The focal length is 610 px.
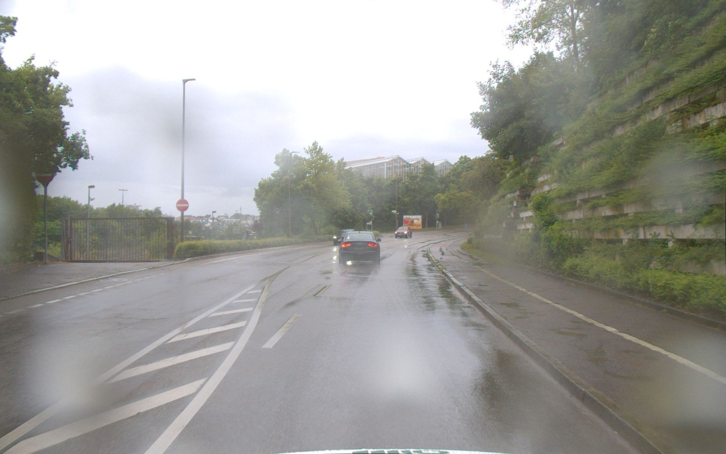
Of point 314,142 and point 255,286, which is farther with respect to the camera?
point 314,142

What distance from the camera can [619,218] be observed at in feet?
48.8

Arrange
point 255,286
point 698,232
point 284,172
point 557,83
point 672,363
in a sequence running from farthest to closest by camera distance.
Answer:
point 284,172 → point 557,83 → point 255,286 → point 698,232 → point 672,363

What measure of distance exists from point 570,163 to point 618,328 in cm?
1395

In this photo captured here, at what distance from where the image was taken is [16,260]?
19060 mm

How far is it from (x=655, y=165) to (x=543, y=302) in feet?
14.1

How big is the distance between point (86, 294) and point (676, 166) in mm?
12380

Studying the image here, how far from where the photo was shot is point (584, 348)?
7.04 m

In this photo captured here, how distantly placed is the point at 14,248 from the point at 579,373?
2020 centimetres

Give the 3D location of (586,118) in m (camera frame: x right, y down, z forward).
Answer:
(7.98, -3.67, 22.38)

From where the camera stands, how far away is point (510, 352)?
7309 mm

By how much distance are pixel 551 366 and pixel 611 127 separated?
44.0 feet

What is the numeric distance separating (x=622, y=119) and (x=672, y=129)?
12.5 ft

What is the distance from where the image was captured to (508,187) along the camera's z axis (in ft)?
113

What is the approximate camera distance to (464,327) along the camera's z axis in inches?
360

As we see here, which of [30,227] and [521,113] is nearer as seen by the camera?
[30,227]

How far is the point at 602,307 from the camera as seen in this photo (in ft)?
34.1

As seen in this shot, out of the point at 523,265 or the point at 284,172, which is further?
the point at 284,172

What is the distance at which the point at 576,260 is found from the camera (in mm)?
15841

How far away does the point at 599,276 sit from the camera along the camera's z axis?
13.9 m

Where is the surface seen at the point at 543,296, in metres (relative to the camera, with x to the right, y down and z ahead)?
(3.50, 1.40, 12.24)

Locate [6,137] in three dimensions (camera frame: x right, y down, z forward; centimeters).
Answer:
(-675, -152, 1138)

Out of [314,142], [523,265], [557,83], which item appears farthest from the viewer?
[314,142]
